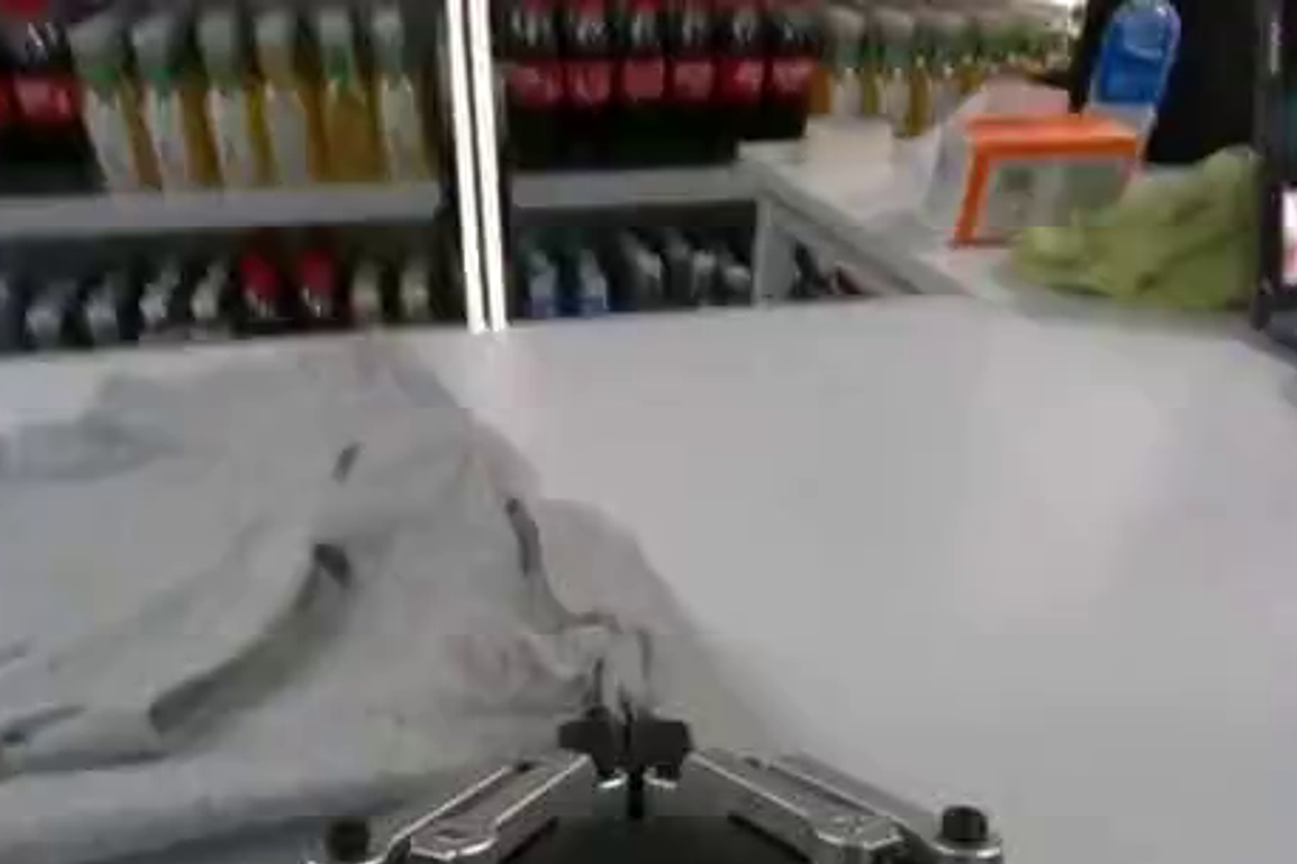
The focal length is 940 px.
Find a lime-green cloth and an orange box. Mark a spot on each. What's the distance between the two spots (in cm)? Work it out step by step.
Lime-green cloth: pixel (1162, 250), depth ≈ 66.3 cm
Orange box: pixel (1029, 168), depth ≈ 77.0 cm
Difference across the image ≈ 11.1 cm
Depth difference = 77.0 − 66.3 = 10.7 cm
Straight-line distance = √(difference across the image² + depth difference²) = √(11.1² + 10.7²) = 15.4 cm
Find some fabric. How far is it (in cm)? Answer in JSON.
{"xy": [154, 624], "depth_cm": 31.1}
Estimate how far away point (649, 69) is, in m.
1.261
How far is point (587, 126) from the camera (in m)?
1.296
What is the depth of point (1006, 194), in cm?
78.1
